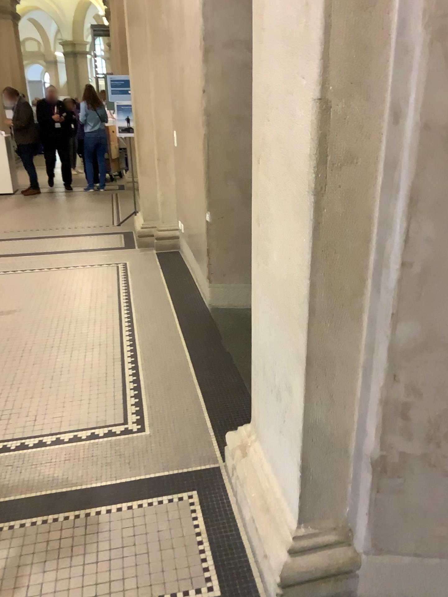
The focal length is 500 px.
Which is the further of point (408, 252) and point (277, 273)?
point (277, 273)

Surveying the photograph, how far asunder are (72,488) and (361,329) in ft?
4.67

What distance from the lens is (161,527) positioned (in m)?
1.87

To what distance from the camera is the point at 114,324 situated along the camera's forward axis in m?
3.59

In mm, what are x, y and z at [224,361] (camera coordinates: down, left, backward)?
(391, -1, -3075)

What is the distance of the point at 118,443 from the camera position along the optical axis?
2.35 m

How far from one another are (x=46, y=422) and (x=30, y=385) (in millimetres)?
428

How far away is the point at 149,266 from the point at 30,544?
10.8 ft

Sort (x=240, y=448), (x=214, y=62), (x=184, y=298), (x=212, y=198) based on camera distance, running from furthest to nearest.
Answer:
(x=184, y=298)
(x=212, y=198)
(x=214, y=62)
(x=240, y=448)

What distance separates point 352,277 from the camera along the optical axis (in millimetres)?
1271

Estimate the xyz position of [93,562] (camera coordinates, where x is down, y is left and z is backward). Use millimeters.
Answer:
(917, 453, -1736)

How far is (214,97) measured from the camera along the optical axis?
335 cm

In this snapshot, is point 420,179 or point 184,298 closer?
point 420,179

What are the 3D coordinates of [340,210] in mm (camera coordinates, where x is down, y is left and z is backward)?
(-213, -281, -1200)

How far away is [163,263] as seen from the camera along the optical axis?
4.94m

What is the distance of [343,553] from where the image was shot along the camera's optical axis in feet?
5.03

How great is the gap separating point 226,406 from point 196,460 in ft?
1.46

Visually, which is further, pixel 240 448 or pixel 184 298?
pixel 184 298

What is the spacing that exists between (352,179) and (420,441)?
728mm

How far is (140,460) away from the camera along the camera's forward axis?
7.33 ft

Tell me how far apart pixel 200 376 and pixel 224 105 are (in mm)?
1823

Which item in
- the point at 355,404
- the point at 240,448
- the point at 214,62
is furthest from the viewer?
the point at 214,62

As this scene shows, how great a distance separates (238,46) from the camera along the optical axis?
3225 mm
